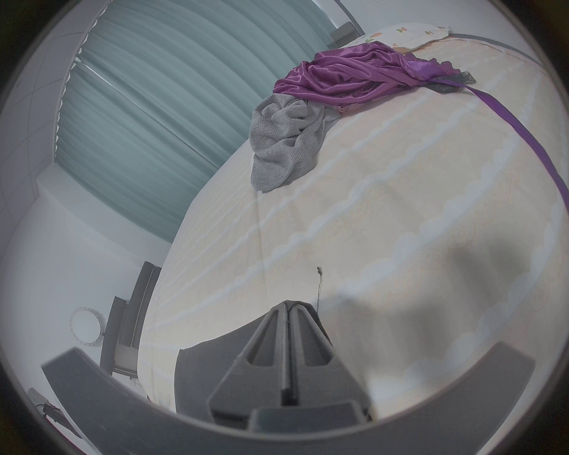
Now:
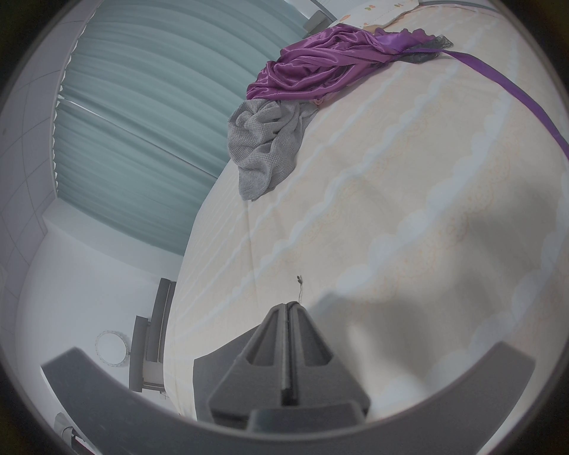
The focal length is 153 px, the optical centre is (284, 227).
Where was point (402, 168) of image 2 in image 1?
[423, 181]
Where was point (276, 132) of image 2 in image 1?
[301, 130]
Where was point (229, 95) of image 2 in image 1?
[245, 87]
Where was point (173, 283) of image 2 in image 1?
[157, 268]
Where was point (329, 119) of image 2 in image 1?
[353, 128]
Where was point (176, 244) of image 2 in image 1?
[165, 229]
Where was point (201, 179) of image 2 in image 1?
[202, 167]
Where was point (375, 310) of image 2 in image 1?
[398, 299]
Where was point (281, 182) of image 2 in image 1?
[300, 177]
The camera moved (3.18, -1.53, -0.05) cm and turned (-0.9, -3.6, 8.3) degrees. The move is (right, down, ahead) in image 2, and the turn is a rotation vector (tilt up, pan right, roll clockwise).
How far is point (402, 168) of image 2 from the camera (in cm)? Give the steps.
Same point in image 1: (423, 181)
Lens distortion: too large to triangulate
Depth by eye ~ 9.5 cm
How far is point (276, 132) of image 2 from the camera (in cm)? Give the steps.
Same point in image 1: (301, 130)
Lens distortion: too large to triangulate
Depth by eye ~ 23.1 cm
